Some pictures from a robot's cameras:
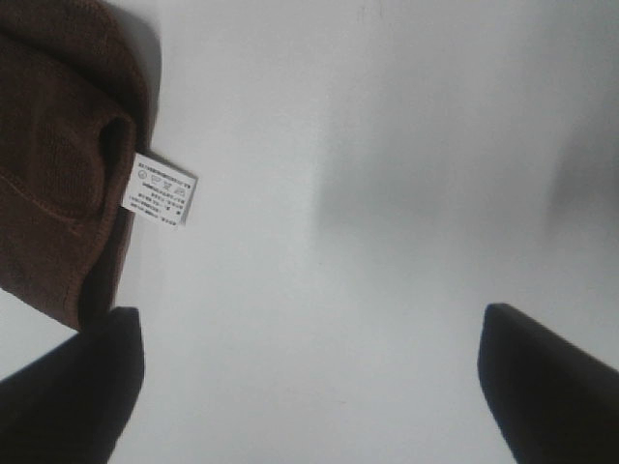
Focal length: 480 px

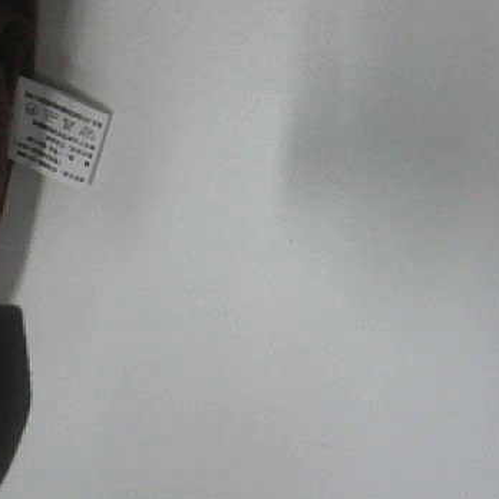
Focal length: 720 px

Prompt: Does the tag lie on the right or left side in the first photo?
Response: left

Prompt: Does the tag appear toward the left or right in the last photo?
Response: left

